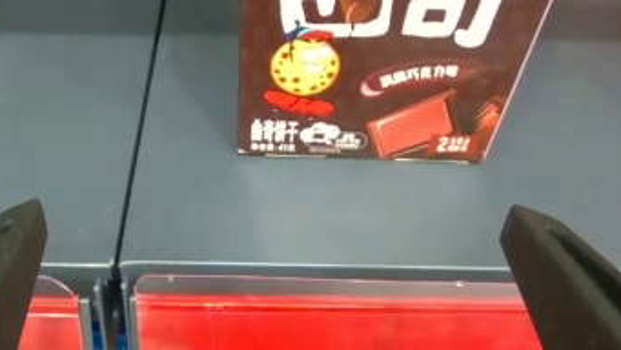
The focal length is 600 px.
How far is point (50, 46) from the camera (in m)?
0.286
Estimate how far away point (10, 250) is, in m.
0.102
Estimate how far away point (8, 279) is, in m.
0.099
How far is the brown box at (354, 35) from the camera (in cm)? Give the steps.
True span ≈ 10.8 cm
Edges: (240, 34), (537, 37)
Span in pixels = √((537 − 240)² + (37 − 34)²) = 297 px
Distance = focal length × true span ÷ span in pixels = 600 × 10.8 ÷ 297 = 21.8 cm
